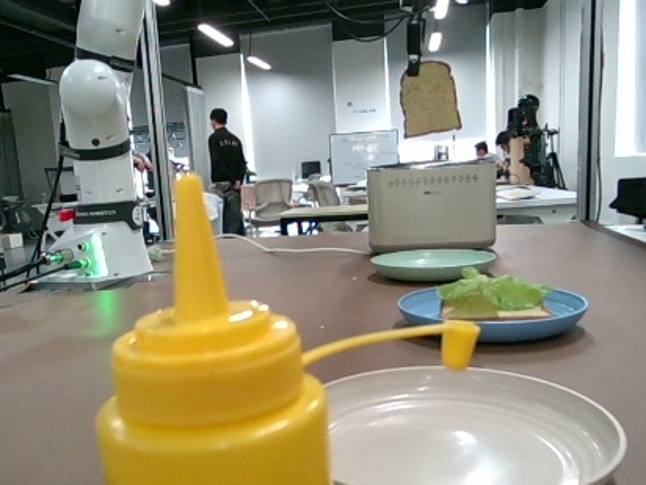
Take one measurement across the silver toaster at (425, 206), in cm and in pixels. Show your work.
Real size ≈ 24.2 cm
Endpoints: (369, 208), (495, 204)
Apparent size = √((495 − 369)² + (208 − 204)²) = 126 px
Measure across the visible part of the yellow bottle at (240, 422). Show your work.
Real size ≈ 4.3 cm
Endpoints: (98, 434), (325, 415)
Apparent size = √((325 − 98)² + (434 − 415)²) = 228 px
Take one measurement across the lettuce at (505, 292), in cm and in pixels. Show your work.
Real size ≈ 11.5 cm
Endpoints: (438, 292), (548, 292)
Apparent size = 548 − 438 = 110 px
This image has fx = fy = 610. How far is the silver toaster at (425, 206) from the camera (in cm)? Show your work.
Distance from the camera = focal length × real size ÷ apparent size = 610 × 24.2 ÷ 126 = 117.2 cm
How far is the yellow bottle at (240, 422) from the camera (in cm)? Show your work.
Distance from the camera = focal length × real size ÷ apparent size = 610 × 4.3 ÷ 228 = 11.5 cm
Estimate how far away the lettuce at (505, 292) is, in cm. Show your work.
Distance from the camera = focal length × real size ÷ apparent size = 610 × 11.5 ÷ 110 = 63.8 cm
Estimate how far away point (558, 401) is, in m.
0.401
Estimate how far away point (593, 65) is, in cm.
140.2
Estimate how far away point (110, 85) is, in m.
1.071
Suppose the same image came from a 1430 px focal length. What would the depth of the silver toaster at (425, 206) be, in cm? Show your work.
Distance from the camera = focal length × real size ÷ apparent size = 1430 × 24.2 ÷ 126 = 274.7 cm
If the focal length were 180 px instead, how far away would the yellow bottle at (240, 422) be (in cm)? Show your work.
Distance from the camera = focal length × real size ÷ apparent size = 180 × 4.3 ÷ 228 = 3.4 cm
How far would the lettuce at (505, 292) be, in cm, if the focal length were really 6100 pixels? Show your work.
Distance from the camera = focal length × real size ÷ apparent size = 6100 × 11.5 ÷ 110 = 637.7 cm
